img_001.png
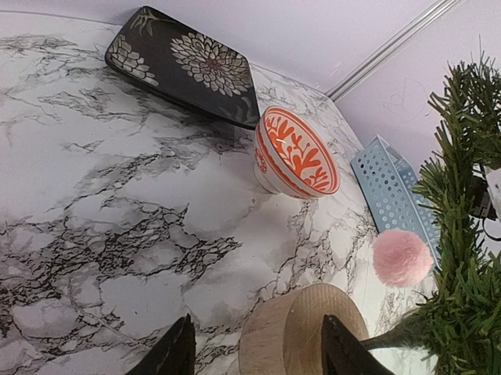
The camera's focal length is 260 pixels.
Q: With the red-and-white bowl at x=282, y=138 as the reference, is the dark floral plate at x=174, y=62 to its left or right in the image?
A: Left
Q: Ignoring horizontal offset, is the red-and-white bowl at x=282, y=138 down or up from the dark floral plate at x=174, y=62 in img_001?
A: Down
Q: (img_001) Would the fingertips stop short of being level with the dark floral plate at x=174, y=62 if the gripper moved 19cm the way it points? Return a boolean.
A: True
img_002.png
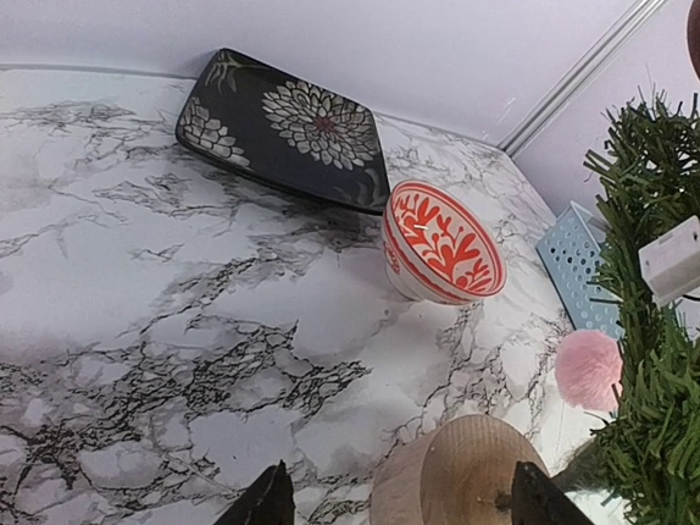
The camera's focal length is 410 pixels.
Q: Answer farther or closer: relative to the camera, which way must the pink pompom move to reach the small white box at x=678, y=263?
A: Closer
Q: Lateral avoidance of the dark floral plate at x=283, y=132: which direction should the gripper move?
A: Right
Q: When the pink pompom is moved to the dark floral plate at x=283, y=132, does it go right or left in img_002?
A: Left
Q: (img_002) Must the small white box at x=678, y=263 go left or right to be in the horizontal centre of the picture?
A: Left
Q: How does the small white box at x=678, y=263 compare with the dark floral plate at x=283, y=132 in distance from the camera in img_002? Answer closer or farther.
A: Closer
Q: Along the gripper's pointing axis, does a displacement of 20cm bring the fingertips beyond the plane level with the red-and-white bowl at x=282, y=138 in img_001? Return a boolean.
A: False
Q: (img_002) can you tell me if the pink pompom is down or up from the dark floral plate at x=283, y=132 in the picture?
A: Down
